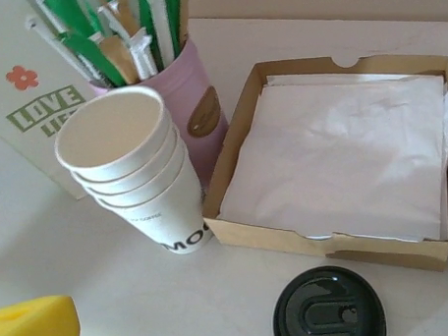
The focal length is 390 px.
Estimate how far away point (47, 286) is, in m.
0.41
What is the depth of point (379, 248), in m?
0.31
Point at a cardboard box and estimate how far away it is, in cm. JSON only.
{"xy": [426, 254], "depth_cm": 30.3}
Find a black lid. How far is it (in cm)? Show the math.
Location: (328, 316)
Edges: (273, 325), (385, 325)
Size in pixels = 385 − 273 = 112 px
Actual size ≈ 8.7 cm
Depth = focal length × actual size / size in pixels = 390 × 8.7 / 112 = 30.3 cm
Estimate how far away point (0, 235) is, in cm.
47.7
